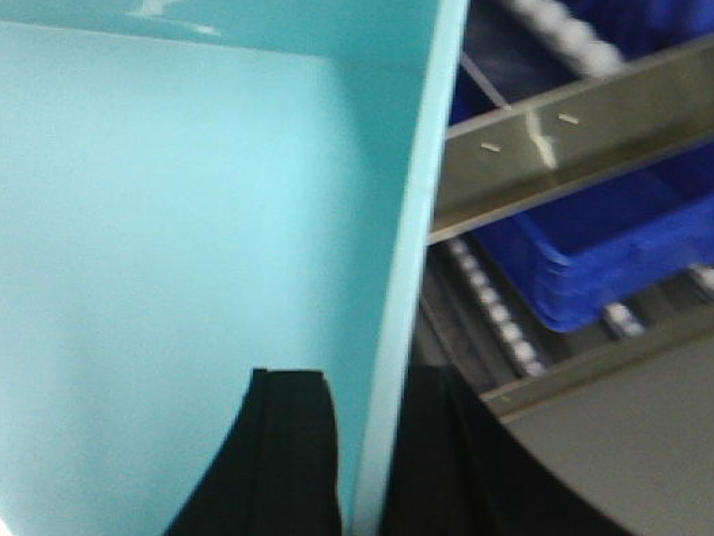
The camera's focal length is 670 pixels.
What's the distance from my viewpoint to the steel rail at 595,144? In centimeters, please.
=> 44.8 cm from the camera.
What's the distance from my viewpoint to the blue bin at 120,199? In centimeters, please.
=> 20.9 cm from the camera.
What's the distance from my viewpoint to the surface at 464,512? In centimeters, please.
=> 7.9 cm from the camera.
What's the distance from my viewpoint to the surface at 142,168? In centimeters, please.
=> 21.1 cm from the camera.
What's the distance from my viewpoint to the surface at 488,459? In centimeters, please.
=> 8.3 cm from the camera.
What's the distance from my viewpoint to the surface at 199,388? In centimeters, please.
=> 19.0 cm from the camera.
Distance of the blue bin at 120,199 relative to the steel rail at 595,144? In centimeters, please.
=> ~33.9 cm
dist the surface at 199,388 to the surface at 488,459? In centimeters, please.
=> Estimated: 12.3 cm.
